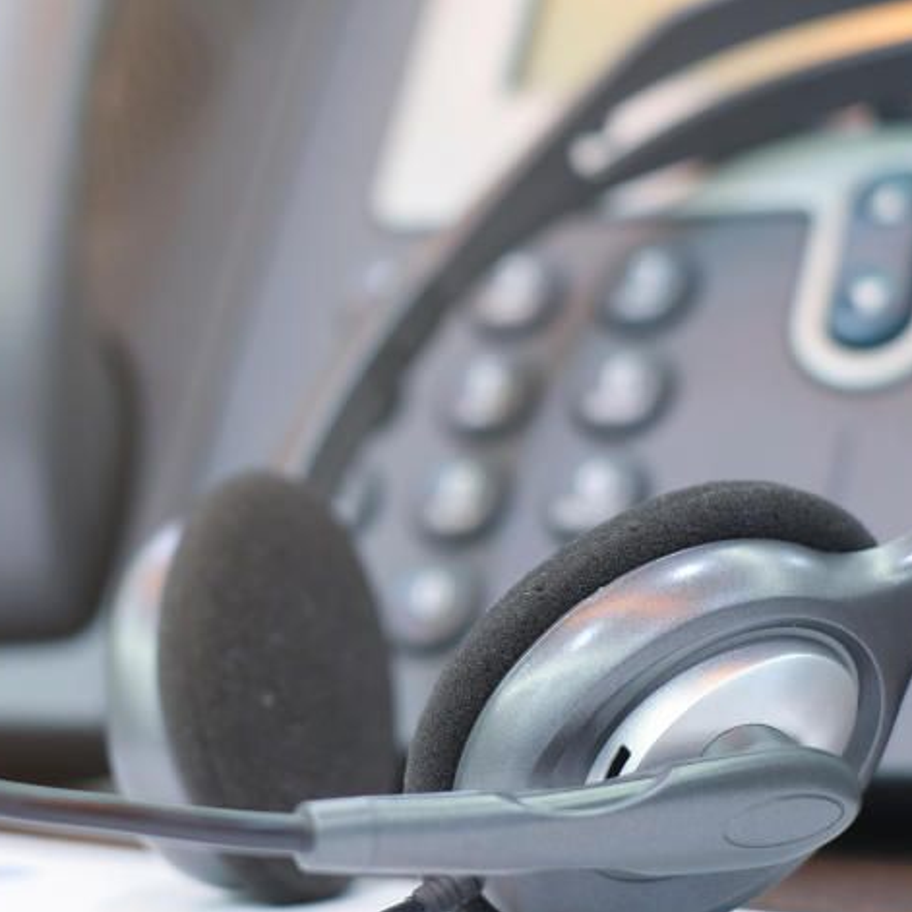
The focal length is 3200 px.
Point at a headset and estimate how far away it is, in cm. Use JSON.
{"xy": [595, 649], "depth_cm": 33.1}
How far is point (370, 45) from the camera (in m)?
0.522
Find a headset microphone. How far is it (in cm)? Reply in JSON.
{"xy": [552, 829], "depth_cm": 31.5}
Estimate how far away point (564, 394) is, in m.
0.450
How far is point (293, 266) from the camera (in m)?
0.501
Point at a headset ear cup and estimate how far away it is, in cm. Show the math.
Pixel: (585, 583)
Edges: (403, 771), (773, 483)
Size in pixels = √((773 - 403)² + (771 - 483)²) = 469 px
Physical size ≈ 5.0 cm
Distance = focal length · physical size / size in pixels = 3200 · 5.0 / 469 = 34.1 cm
